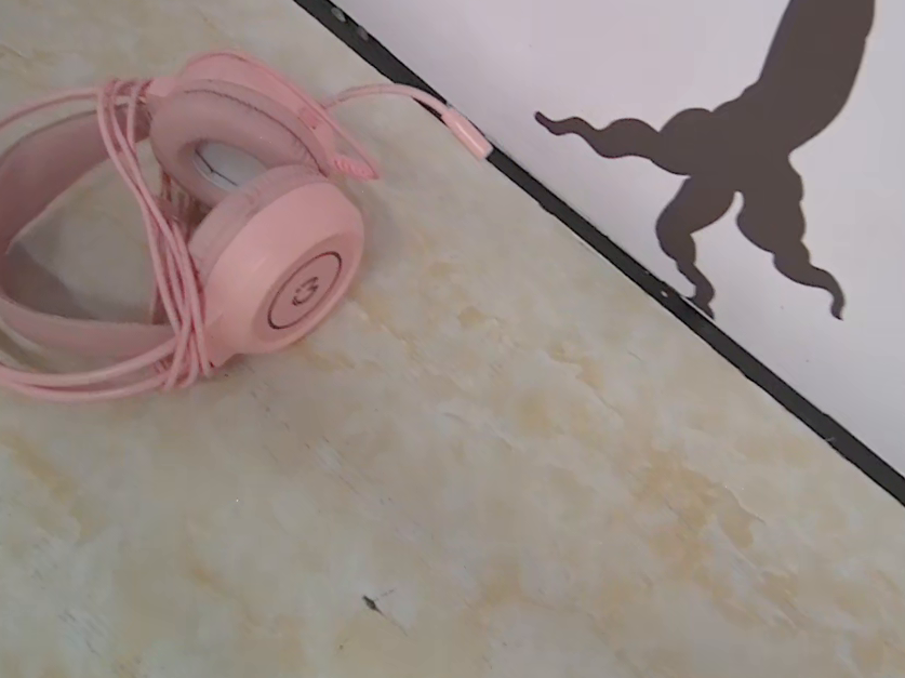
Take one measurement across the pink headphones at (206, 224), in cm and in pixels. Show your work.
Actual span ≈ 15.7 cm
Endpoints: (166, 76), (241, 353)
Span in the image = √((241 − 166)² + (353 − 76)²) = 287 px
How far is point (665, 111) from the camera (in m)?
0.50
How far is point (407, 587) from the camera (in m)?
0.38
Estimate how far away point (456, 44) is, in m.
0.57
